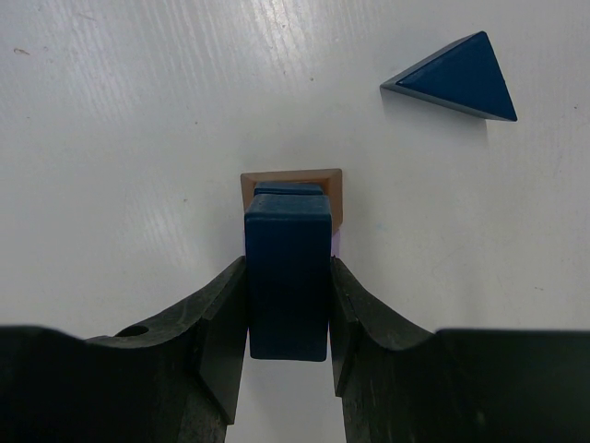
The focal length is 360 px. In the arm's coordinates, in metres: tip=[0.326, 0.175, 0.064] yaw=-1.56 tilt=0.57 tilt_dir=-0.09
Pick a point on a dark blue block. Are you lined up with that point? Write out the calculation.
Dark blue block: pixel (288, 226)
Spot straight below the gripper: (289, 265)
Error right in the image ≈ -0.001 m
Error up in the image ≈ 0.024 m
Image right, in the arm's axes = (cos(yaw), sin(yaw)) = (cos(-1.56), sin(-1.56)) = (0.011, -1.000)
Image up, in the arm's axes = (-sin(yaw), cos(yaw)) = (1.000, 0.011)
Move = error right × image right + error up × image up = -0.001 × (0.011, -1.000) + 0.024 × (1.000, 0.011) = (0.024, 0.001) m
Goal = tip + move = (0.326, 0.175) + (0.024, 0.001) = (0.350, 0.176) m
Distance to move = √(0.024² + 0.001²) = 0.024 m
Lined up (within 0.02 m)? 0.024 ≥ 0.02, so no
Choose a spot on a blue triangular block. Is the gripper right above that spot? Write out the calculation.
Blue triangular block: pixel (459, 77)
Spot straight below the gripper: (289, 265)
Error right in the image ≈ 0.071 m
Error up in the image ≈ 0.074 m
Image right, in the arm's axes = (cos(yaw), sin(yaw)) = (cos(-1.56), sin(-1.56)) = (0.011, -1.000)
Image up, in the arm's axes = (-sin(yaw), cos(yaw)) = (1.000, 0.011)
Move = error right × image right + error up × image up = 0.071 × (0.011, -1.000) + 0.074 × (1.000, 0.011) = (0.075, -0.070) m
Goal = tip + move = (0.326, 0.175) + (0.075, -0.070) = (0.401, 0.105) m
Distance to move = √(0.075² + (-0.070)²) = 0.103 m
Lined up (within 0.02 m)? 0.103 ≥ 0.02, so no
